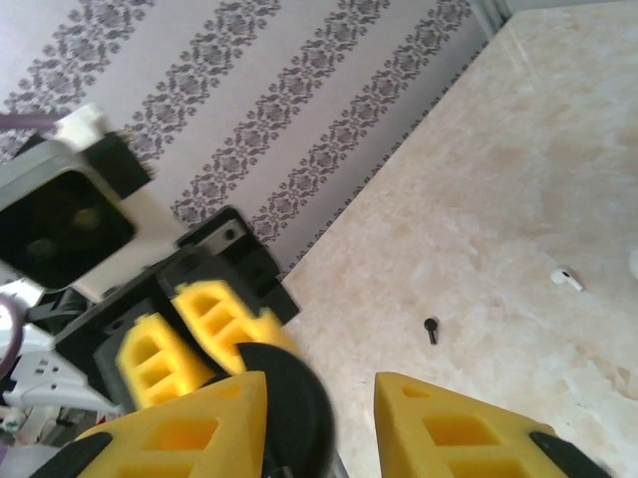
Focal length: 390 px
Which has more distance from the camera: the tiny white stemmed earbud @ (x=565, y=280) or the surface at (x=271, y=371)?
The tiny white stemmed earbud @ (x=565, y=280)
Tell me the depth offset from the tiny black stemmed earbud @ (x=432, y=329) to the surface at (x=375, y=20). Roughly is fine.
21cm
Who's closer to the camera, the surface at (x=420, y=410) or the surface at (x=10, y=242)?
The surface at (x=420, y=410)
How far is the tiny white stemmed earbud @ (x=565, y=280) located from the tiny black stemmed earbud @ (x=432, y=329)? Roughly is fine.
15cm
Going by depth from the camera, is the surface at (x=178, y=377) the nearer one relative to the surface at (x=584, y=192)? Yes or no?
Yes
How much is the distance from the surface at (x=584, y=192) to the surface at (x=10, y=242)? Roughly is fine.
51cm
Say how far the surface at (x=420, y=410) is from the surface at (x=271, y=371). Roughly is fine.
6cm
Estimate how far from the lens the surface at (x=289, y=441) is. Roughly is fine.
10cm
